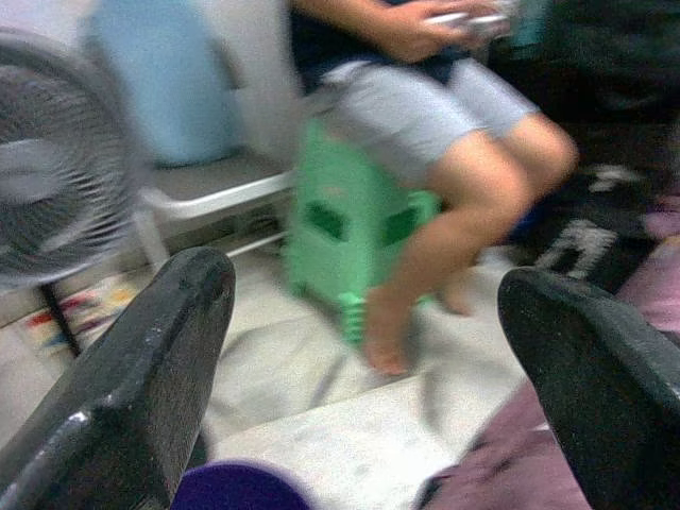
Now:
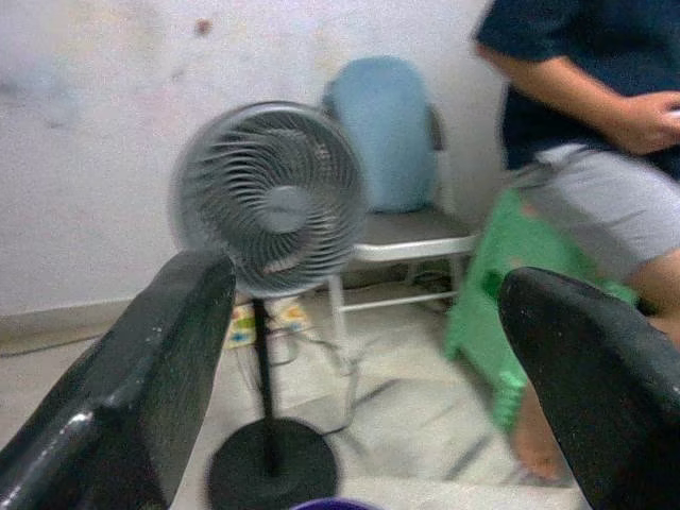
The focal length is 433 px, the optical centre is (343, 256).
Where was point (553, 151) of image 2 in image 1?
[338, 71]
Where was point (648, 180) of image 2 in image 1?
[422, 87]
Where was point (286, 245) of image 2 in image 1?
[51, 216]
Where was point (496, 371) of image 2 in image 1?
[337, 294]
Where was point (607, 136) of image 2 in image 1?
[380, 48]
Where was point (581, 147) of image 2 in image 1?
[362, 63]
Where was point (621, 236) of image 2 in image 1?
[409, 142]
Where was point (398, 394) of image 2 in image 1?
[253, 344]
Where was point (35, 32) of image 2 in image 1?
out of view
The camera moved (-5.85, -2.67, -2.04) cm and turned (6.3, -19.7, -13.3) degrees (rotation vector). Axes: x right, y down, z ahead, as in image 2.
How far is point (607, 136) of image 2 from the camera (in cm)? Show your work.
Same point in image 1: (380, 48)
Lens distortion: small
With the camera's turn undone = (380, 48) rotated by (-6.3, 19.7, 13.3) degrees = (581, 117)
Parallax in x = 581 − 607 = -26 px
Pixels from centre = 581 − 343 = 238 px
Depth = (focal length × move right − pixels from centre × move ahead) / parallax = (433 × (-5.85) − 238 × (-2.04)) / (-26) = (-2533.05 − (-485.52)) / (-26) = -2047.53 / (-26) = 78.8 cm
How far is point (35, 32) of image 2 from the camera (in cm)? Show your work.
Same point in image 1: out of view, so can't triangulate
Depth ≈ 95.5 cm
